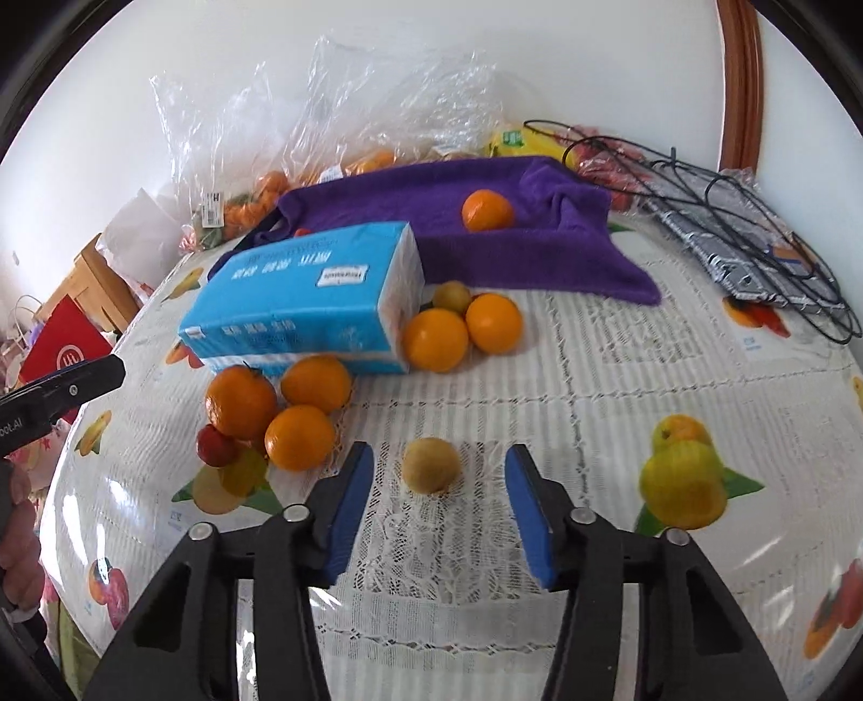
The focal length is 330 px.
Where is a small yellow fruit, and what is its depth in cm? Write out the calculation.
Location: (430, 465)
Edge pixels: (401, 466), (461, 466)
Size in pixels = 461 - 401 = 60 px
Actual size ~ 2.6 cm
Depth = focal length * actual size / size in pixels = 330 * 2.6 / 60 = 14.3 cm
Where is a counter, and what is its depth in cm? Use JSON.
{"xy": [620, 377], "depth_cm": 16.6}
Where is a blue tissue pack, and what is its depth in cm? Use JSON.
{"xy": [307, 301], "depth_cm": 15.8}
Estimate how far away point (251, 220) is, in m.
0.410
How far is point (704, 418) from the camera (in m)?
0.137
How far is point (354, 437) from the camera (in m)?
0.170
